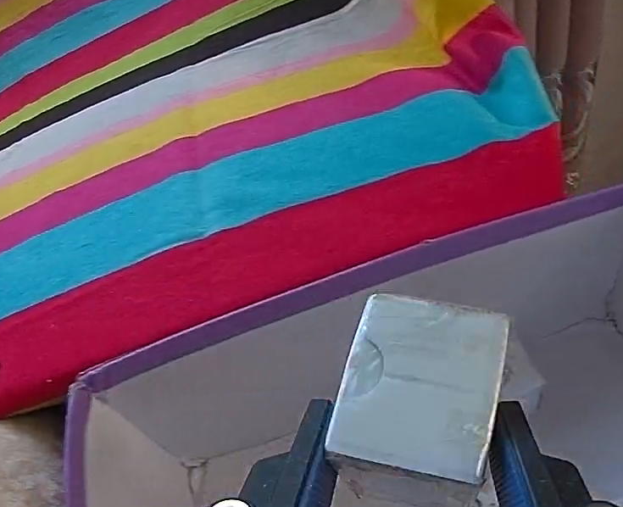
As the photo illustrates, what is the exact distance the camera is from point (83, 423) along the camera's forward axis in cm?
20.8

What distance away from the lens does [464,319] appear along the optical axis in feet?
0.363

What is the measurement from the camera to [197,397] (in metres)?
0.249

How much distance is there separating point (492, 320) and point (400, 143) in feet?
0.632

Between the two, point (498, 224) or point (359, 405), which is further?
point (498, 224)

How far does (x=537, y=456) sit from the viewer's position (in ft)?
0.286

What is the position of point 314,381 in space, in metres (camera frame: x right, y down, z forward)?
(0.001, 0.066, 0.265)

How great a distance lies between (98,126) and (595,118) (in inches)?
27.47

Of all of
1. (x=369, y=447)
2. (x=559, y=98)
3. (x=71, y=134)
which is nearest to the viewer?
(x=369, y=447)

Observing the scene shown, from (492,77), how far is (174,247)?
22.0 cm

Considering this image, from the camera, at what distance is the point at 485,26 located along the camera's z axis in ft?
1.038

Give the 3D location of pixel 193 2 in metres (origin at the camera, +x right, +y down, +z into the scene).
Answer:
(-0.134, -0.263, 0.503)

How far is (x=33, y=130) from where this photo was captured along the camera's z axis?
44.4 cm

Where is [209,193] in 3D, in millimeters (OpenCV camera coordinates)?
(-59, -34, 294)

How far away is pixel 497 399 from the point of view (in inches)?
3.89

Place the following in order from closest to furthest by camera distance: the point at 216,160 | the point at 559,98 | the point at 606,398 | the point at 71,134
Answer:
1. the point at 606,398
2. the point at 216,160
3. the point at 71,134
4. the point at 559,98

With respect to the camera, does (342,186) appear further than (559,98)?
No

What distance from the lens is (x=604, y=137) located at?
74.8 centimetres

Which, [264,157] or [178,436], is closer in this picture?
[178,436]

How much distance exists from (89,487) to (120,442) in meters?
0.037

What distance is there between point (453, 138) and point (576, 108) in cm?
44.8

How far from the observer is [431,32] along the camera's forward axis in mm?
334

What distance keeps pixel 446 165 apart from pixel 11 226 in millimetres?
298
